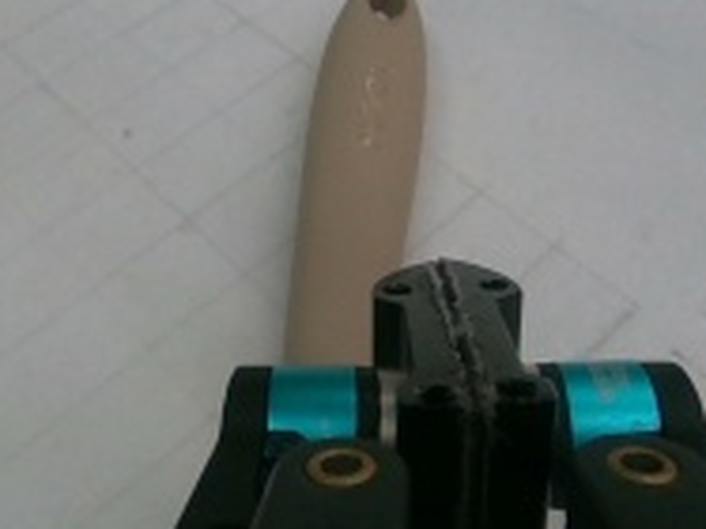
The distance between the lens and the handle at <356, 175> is 16.5 cm.
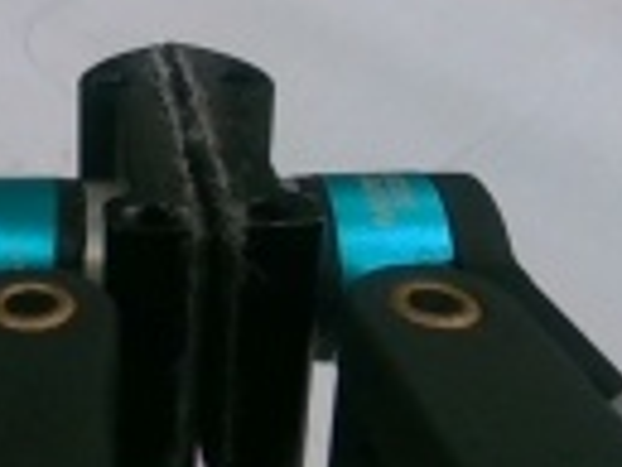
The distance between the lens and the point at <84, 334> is 6.2 cm.
